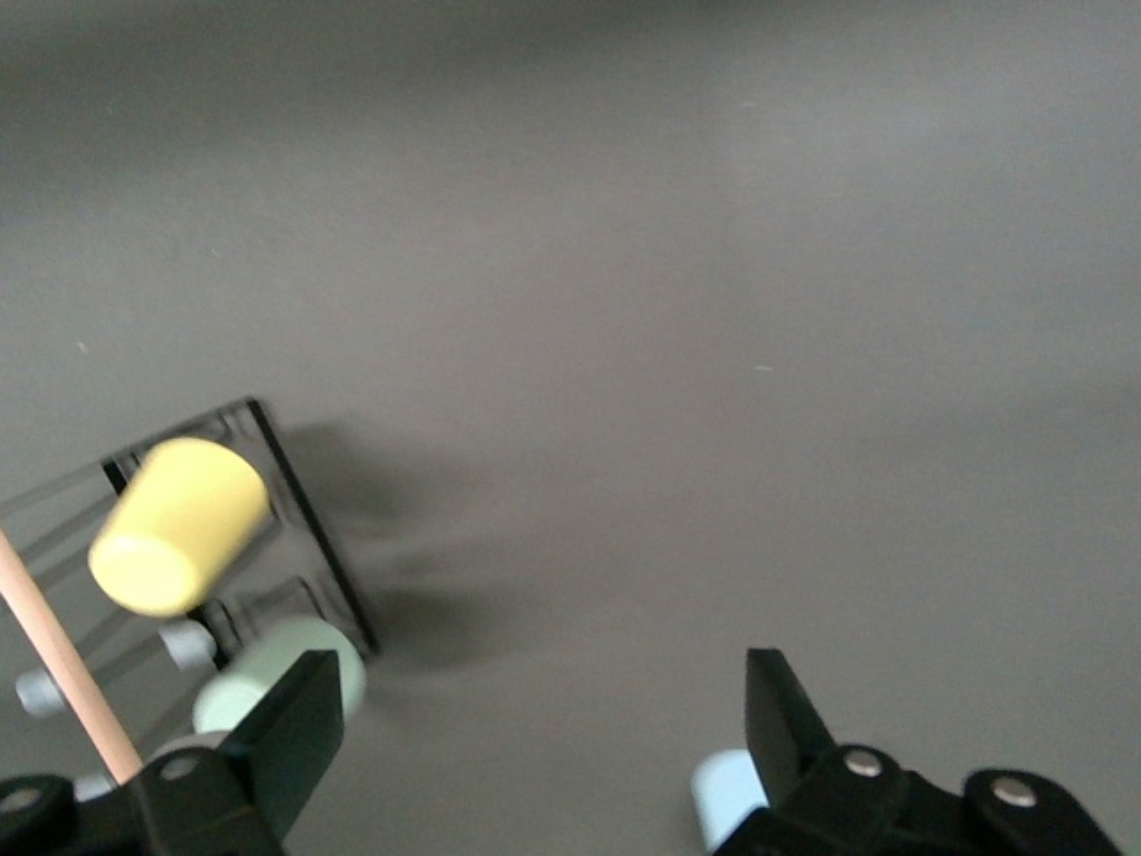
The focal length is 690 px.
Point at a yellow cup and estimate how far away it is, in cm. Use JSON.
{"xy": [191, 507], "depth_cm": 40.6}
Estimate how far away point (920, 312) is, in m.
0.466
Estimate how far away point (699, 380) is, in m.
0.486
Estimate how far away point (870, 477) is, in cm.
49.8
